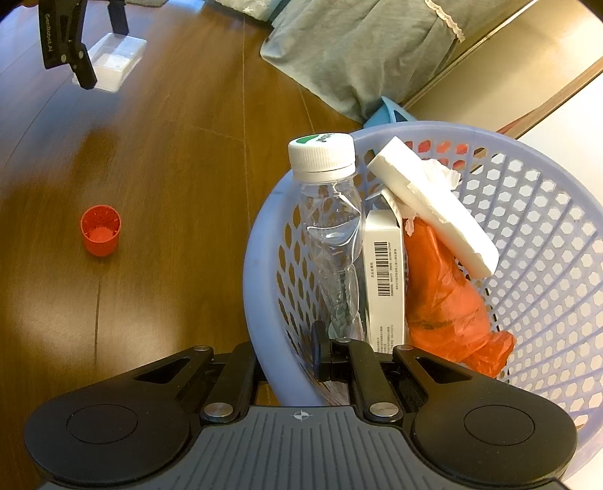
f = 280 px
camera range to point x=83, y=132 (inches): 9.0
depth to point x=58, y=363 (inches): 5.8
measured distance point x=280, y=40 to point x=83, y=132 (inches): 22.2
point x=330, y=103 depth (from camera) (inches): 24.6
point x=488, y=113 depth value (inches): 23.3
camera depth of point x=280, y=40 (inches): 21.5
